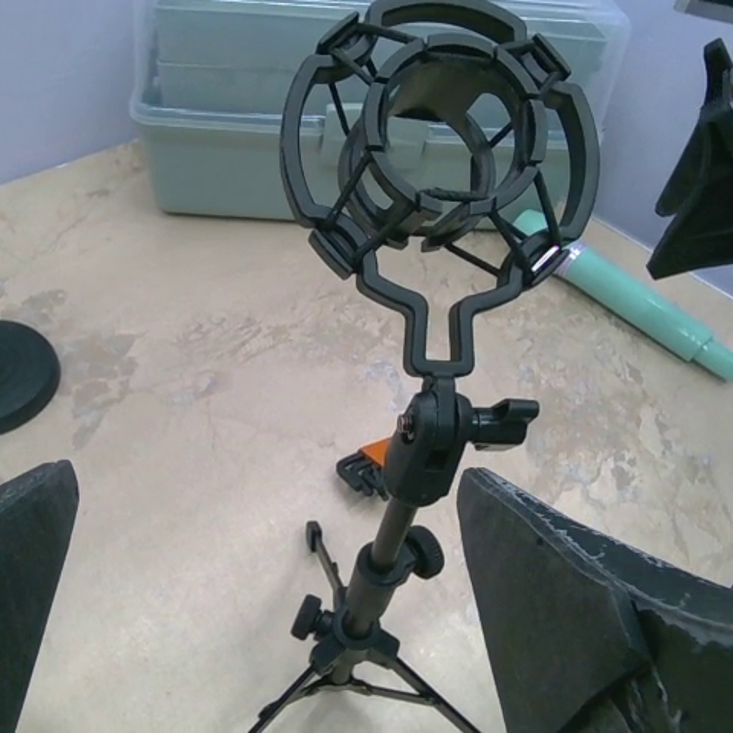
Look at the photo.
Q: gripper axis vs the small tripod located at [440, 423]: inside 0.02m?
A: No.
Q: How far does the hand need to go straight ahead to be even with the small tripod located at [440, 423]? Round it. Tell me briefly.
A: The small tripod located at [440, 423]: 0.03m.
